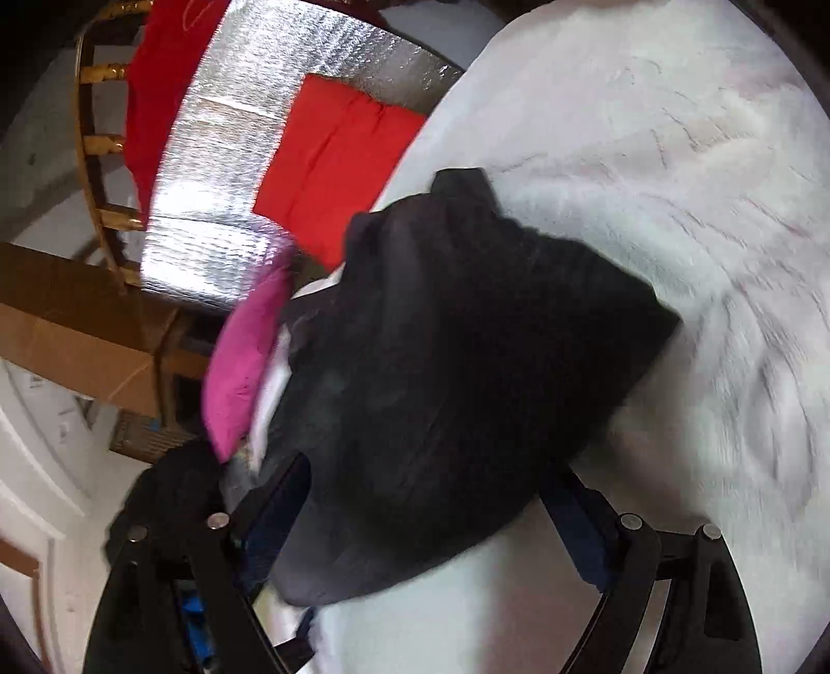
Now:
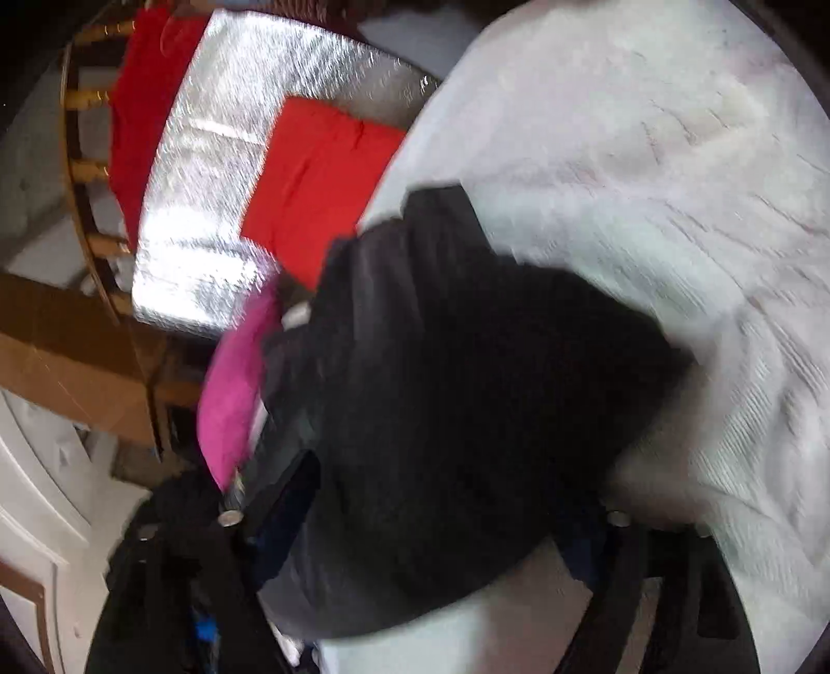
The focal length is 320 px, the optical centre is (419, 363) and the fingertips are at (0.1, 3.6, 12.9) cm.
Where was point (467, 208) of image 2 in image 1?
[488, 191]
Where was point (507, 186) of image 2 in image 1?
[525, 176]
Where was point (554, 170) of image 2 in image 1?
[570, 164]
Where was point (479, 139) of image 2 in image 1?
[497, 131]
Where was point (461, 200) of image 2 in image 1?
[482, 184]
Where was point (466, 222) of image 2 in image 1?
[489, 202]
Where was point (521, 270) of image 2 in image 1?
[543, 241]
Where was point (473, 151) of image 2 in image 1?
[491, 141]
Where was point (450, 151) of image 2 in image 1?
[468, 140]
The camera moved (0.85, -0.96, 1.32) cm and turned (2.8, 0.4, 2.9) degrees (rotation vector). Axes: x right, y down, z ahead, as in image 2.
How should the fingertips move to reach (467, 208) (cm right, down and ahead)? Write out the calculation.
In image 1: (488, 191)
Lens distortion: too large to triangulate
Depth ≈ 19.4 cm
Right of the camera ≈ 3.2 cm
Down from the camera ≈ -10.4 cm
Offset = (right, down, depth) − fingertips = (3.2, -10.4, 19.4) − (0.1, 3.6, 12.9) = (3.1, -14.0, 6.5) cm
Between the fingers? no
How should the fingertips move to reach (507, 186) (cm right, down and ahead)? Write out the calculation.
In image 1: (525, 176)
Lens distortion: too large to triangulate
Depth ≈ 17.2 cm
Right of the camera ≈ 5.4 cm
Down from the camera ≈ -11.0 cm
Offset = (right, down, depth) − fingertips = (5.4, -11.0, 17.2) − (0.1, 3.6, 12.9) = (5.3, -14.6, 4.3) cm
Between the fingers? no
